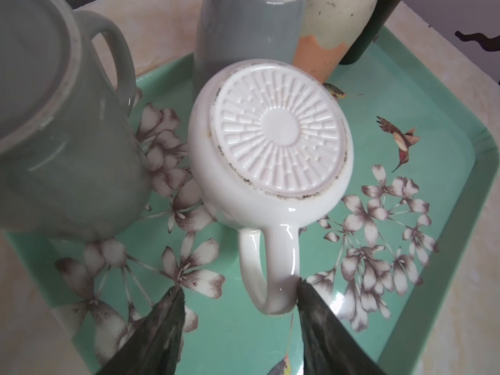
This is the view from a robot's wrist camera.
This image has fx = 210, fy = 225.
Operator: Should a gripper that must stay clear of the white mug seen at (269, 139) avoid moving left from the grey mug seen at (40, 159), as seen by the camera?
Robot: No
Operator: As a shutter curtain closes across the frame starting from the right, which is hidden last, the white mug seen at (269, 139) or the grey mug seen at (40, 159)?
Robot: The grey mug
